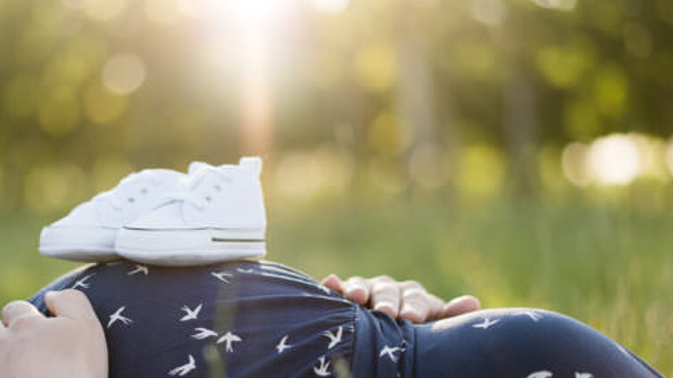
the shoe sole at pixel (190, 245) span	10.2 centimetres
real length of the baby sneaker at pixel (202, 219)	10.6 centimetres
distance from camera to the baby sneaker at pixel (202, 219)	91.3 centimetres
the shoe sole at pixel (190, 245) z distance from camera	90.2 centimetres
